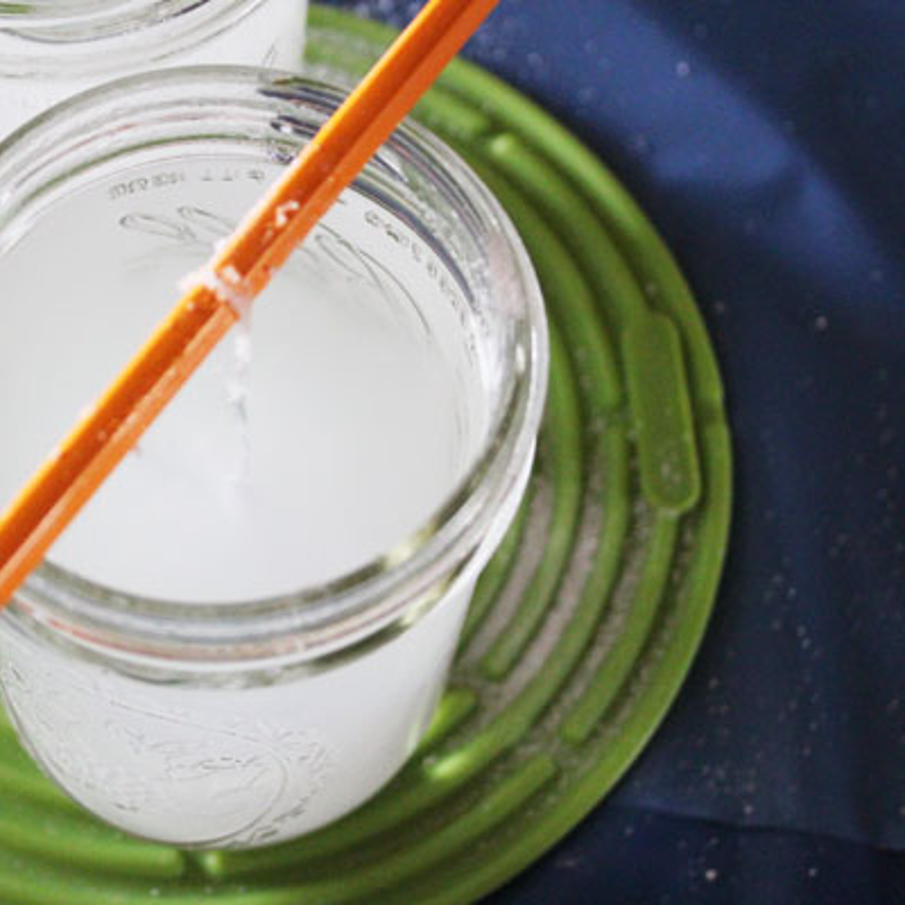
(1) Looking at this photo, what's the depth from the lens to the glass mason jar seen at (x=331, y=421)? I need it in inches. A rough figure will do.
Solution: ~15 in
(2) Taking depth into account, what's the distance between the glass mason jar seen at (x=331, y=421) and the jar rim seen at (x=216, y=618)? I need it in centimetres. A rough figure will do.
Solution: ~7 cm
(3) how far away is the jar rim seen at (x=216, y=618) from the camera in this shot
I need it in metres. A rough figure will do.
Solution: ~0.32 m
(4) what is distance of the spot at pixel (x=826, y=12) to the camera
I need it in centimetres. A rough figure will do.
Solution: ~48 cm
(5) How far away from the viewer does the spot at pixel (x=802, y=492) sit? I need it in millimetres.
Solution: ~445 mm
